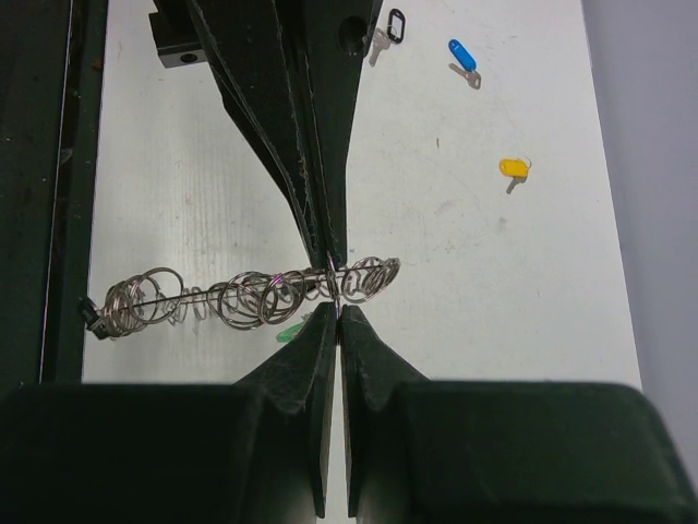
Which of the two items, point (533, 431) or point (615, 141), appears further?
point (615, 141)

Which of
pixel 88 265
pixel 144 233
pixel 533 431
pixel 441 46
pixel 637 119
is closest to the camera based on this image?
pixel 533 431

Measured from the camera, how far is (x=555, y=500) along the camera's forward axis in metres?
0.028

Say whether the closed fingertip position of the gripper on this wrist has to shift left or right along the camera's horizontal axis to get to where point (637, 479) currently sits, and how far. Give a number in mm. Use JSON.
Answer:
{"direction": "right", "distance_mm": 23}

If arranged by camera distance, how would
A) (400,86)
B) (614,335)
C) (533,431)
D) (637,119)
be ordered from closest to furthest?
(533,431) → (400,86) → (614,335) → (637,119)

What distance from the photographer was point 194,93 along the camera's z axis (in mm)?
370

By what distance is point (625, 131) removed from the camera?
672 mm

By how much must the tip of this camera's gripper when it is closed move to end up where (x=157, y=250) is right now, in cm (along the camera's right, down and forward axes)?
(-14.4, -2.6, 18.3)

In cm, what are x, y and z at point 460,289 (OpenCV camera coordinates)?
(12.7, 3.3, 47.8)

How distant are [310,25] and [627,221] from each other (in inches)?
28.20

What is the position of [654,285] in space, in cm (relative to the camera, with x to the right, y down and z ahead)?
(45.5, 3.7, 62.6)

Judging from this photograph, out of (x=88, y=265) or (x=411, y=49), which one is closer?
(x=88, y=265)

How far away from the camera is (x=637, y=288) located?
2.119 feet

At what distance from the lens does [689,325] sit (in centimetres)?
58.5

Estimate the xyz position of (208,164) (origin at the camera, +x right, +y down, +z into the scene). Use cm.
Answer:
(-11.7, -8.2, 36.5)

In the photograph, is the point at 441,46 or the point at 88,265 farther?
the point at 441,46

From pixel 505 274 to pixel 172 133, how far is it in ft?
1.289

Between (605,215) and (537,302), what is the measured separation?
229 millimetres

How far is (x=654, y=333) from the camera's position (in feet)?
2.044

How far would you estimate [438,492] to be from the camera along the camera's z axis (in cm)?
2.9

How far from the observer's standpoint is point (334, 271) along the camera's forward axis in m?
0.151

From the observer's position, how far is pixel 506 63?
0.596 meters

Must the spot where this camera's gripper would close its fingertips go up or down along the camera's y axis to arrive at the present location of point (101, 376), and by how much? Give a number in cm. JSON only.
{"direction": "down", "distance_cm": 6.2}

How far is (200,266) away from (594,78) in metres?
0.725

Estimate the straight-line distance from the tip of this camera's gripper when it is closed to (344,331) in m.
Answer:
0.028
